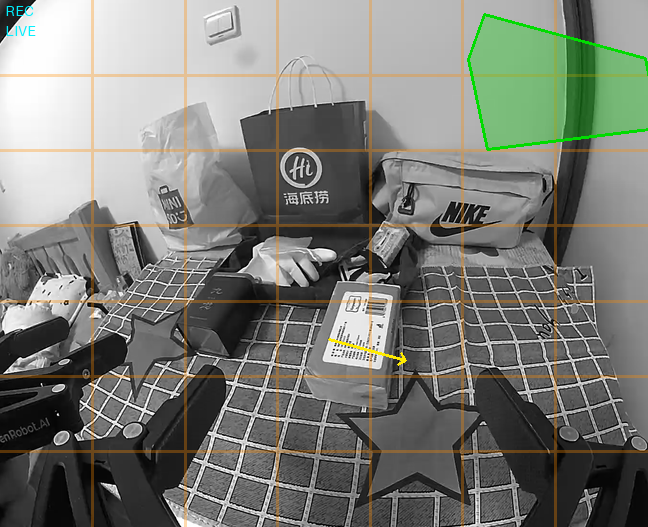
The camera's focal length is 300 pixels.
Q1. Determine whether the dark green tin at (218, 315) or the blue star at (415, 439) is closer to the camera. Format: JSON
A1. {"value": "blue star"}

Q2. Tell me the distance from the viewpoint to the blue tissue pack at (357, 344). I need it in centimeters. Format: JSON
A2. {"value_cm": 31.8}

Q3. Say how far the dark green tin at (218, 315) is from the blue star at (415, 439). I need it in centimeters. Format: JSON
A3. {"value_cm": 29.2}

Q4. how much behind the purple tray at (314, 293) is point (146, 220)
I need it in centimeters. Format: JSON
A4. {"value_cm": 43.2}

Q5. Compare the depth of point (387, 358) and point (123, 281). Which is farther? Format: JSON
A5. {"value": "point (123, 281)"}

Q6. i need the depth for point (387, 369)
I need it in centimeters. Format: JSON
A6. {"value_cm": 29.1}

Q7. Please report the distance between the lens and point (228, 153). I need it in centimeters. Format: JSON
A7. {"value_cm": 69.5}

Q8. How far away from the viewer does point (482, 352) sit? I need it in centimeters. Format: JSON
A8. {"value_cm": 33.3}

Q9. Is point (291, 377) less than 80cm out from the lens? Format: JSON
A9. {"value": true}

